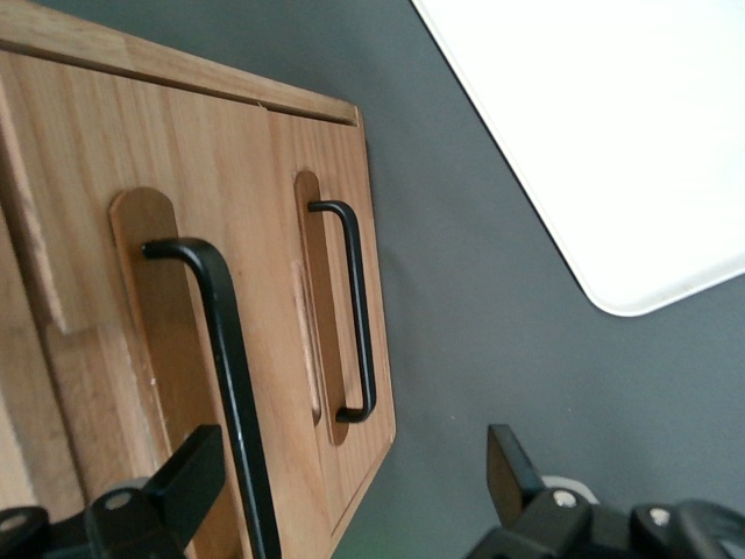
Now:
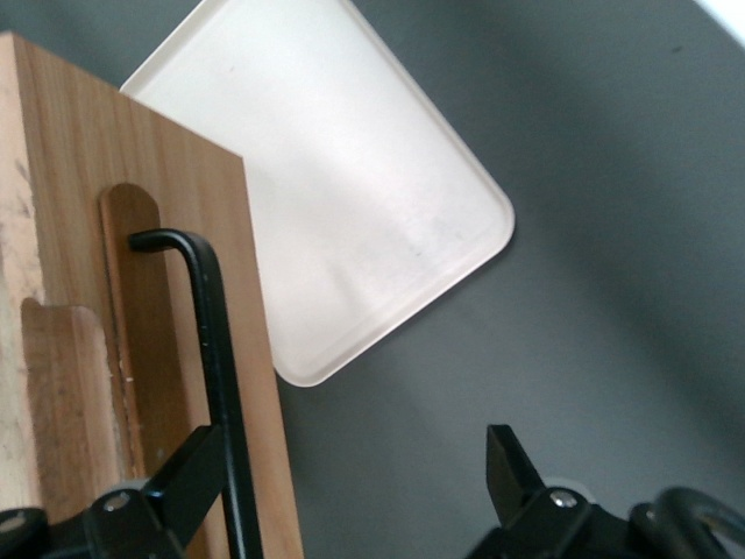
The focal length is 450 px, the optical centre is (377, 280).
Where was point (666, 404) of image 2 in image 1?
out of view
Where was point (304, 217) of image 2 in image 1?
[654, 108]
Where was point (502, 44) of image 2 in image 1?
out of view
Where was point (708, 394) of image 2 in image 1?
out of view
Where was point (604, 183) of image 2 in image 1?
out of view
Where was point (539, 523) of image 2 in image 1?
on the gripper
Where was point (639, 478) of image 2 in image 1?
out of view
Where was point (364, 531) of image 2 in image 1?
[652, 466]
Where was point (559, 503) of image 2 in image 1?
on the gripper
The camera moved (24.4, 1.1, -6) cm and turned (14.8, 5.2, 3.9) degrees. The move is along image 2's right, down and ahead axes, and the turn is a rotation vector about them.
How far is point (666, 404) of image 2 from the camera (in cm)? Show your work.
Same point in image 1: out of view, so can't triangulate
Estimated depth ≈ 36.5 cm
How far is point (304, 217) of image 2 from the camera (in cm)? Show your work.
Same point in image 1: (654, 108)
Lens distortion: small
With the camera's turn undone = (654, 108) rotated by (-14.8, -5.2, -3.9) degrees = (578, 222)
Parallax in x = 578 - 304 = 274 px
Pixels from centre = 578 - 377 = 201 px
Depth = (focal length × move right - pixels from centre × move ahead) / parallax = (450 × 24.4 - 201 × (-6)) / 274 = (10980 - (-1206)) / 274 = 12186 / 274 = 44.5 cm
